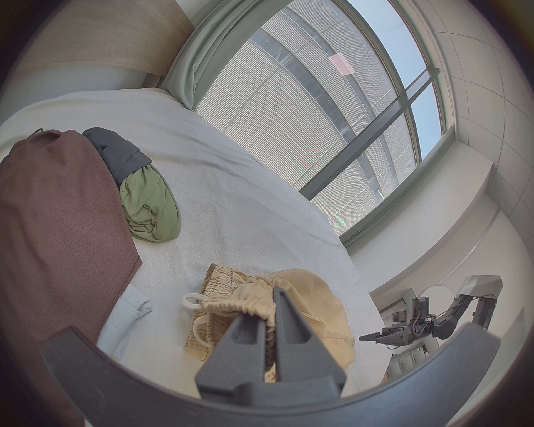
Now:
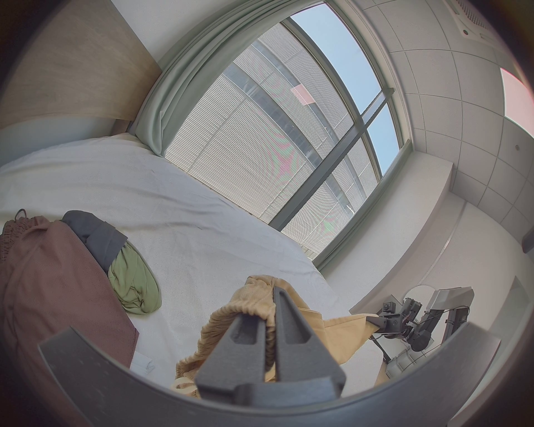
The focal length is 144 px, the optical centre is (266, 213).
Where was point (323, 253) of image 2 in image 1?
[347, 234]
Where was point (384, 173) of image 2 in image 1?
[423, 158]
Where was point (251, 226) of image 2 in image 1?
[282, 187]
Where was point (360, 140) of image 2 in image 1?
[401, 117]
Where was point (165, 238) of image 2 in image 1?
[194, 174]
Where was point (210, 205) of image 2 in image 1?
[242, 159]
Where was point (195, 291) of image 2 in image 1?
[221, 230]
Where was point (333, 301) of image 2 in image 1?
[356, 278]
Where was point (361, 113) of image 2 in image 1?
[406, 87]
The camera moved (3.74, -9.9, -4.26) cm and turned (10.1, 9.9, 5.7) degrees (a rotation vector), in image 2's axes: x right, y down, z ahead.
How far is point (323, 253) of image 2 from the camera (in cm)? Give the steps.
Same point in image 1: (347, 234)
Lens distortion: too large to triangulate
Depth by eye ≈ 196.7 cm
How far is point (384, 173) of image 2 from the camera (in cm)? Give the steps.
Same point in image 1: (423, 158)
Lens distortion: too large to triangulate
Depth by eye ≈ 185.8 cm
